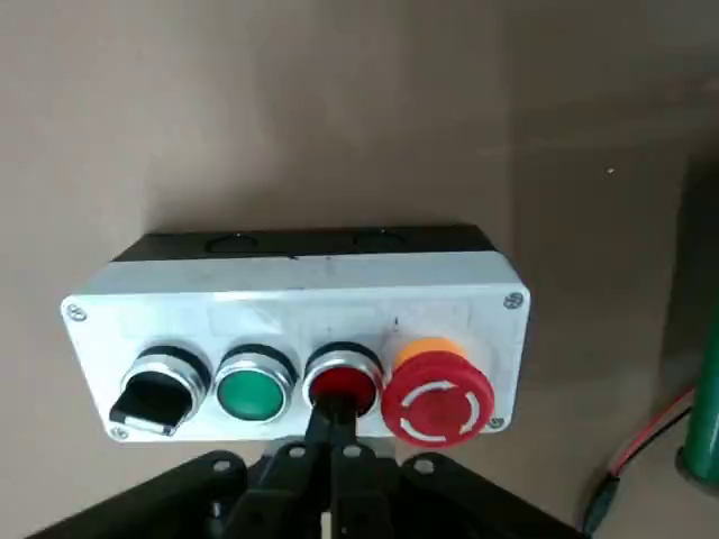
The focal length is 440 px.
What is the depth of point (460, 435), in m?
0.15
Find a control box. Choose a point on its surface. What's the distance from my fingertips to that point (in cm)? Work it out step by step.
Where the fingertips would meet: pixel (338, 417), depth: about 15.6 cm
Control box: pixel (208, 336), depth: about 15.9 cm
Ahead = object depth - fingertip depth = 15.9 - 15.6 = 0.3 cm
Right of the fingertips: about -4.8 cm
Down from the fingertips: about -2.9 cm
Distance = sqrt(ahead^2 + right^2 + down^2) = sqrt(0.3^2 + (-4.8)^2 + (-2.9)^2) = 5.6 cm
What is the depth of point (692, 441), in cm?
20.2
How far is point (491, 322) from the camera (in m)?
0.16
